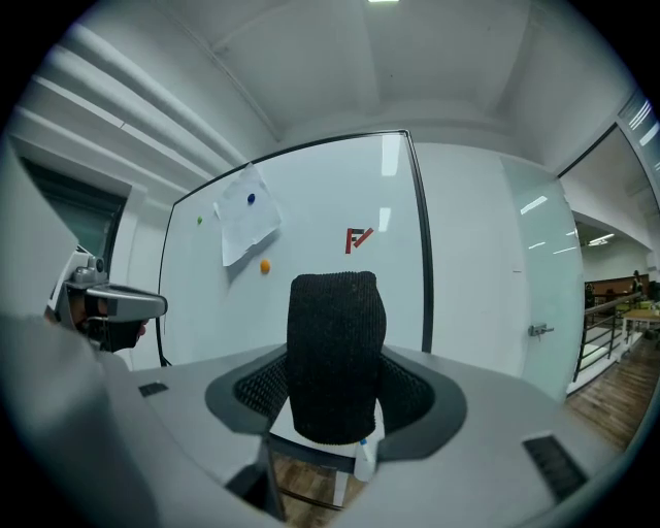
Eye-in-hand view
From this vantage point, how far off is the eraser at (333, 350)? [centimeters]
The camera is 8.5 cm from the eraser at (333, 350).
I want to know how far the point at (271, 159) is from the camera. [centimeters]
It's roughly 44.7 cm from the lens.
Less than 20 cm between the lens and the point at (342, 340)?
Yes
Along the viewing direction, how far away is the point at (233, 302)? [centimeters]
Roughly 40.1 cm from the viewpoint.
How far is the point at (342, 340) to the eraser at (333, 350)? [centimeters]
My estimate is 0.8 cm.
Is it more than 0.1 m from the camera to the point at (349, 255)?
Yes
